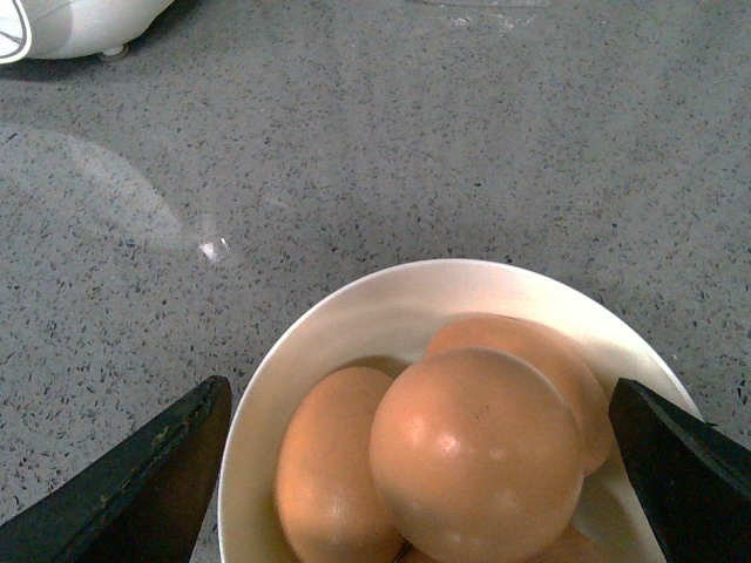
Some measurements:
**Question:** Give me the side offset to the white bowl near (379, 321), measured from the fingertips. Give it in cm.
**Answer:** Left: 0.7 centimeters.

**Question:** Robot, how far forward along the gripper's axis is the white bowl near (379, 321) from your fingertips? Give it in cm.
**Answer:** Approx. 4.0 centimeters.

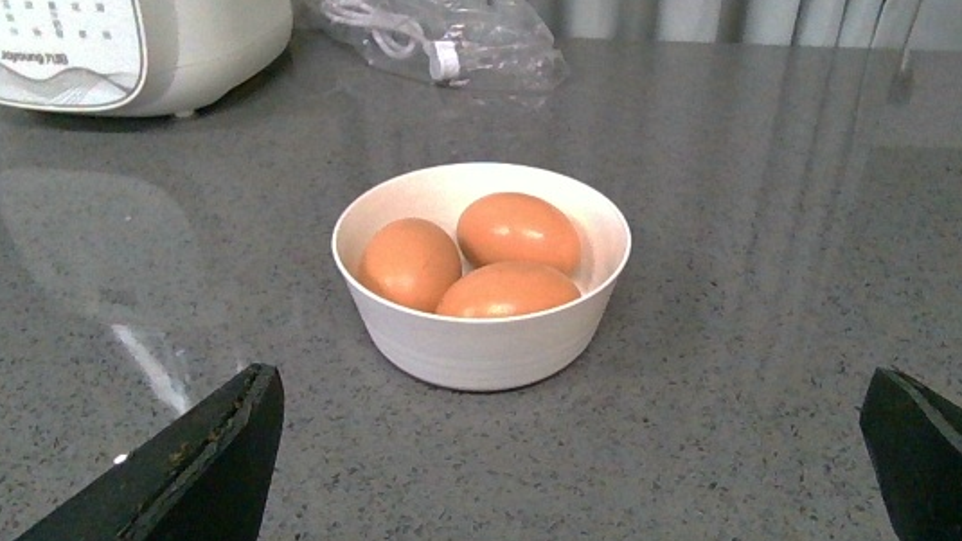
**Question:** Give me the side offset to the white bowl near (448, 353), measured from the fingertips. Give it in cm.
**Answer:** Left: 2.7 centimeters.

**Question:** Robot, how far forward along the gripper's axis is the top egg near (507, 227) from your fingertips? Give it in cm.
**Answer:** Approx. 18.8 centimeters.

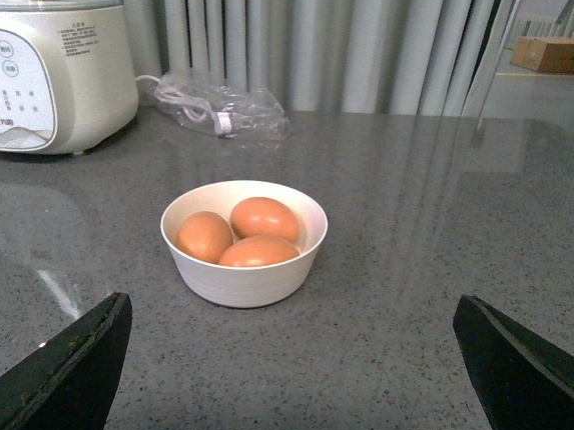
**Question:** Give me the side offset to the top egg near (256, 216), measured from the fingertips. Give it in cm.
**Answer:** Left: 0.7 centimeters.

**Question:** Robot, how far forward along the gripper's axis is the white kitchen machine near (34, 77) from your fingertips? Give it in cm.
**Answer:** Approx. 35.4 centimeters.

